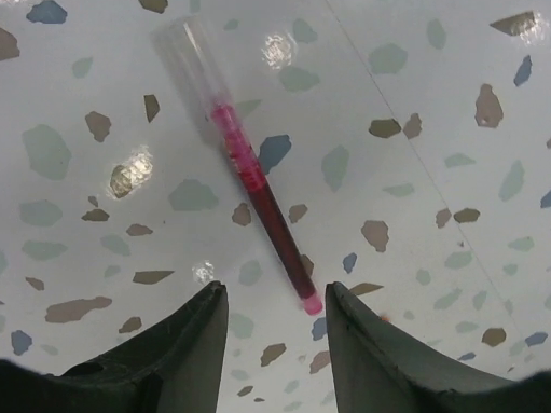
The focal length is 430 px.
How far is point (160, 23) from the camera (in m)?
0.142
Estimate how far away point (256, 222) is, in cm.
18.8
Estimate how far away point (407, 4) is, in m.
0.152
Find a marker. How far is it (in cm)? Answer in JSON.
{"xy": [187, 35], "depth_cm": 14.5}
